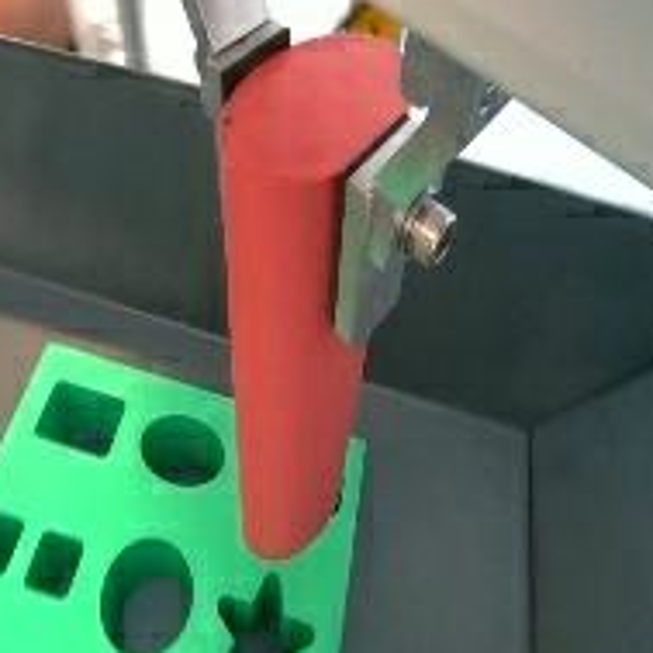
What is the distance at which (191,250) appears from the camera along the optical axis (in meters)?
0.420

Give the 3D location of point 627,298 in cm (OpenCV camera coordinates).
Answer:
(20.0, -1.3, 37.7)

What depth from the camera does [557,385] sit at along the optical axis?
0.418 metres

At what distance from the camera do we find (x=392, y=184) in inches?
4.39

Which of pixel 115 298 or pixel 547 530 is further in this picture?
pixel 115 298

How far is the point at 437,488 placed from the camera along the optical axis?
40.9 cm

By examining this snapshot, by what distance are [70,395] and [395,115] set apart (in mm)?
315

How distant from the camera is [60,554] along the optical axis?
1.049 feet

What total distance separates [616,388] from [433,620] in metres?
0.184

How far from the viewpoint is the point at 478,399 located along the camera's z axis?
43.8 centimetres

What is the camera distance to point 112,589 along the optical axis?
310 mm

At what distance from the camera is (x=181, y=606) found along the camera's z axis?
33.8 cm

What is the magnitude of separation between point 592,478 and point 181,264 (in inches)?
12.79

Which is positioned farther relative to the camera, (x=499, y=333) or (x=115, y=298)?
(x=115, y=298)

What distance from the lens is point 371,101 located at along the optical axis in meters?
0.129

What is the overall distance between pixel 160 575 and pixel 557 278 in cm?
30.6

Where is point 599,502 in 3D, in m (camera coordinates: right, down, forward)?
(0.183, 0.090, 0.375)

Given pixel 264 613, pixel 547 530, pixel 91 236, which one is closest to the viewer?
pixel 264 613

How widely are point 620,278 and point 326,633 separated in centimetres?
25.6

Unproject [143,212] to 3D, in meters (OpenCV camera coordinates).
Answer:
(-0.143, -0.067, 0.412)

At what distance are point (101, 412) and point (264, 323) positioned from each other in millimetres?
272

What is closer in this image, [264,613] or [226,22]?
[226,22]

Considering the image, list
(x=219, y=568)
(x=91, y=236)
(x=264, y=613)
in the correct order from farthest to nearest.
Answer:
(x=91, y=236) > (x=264, y=613) > (x=219, y=568)
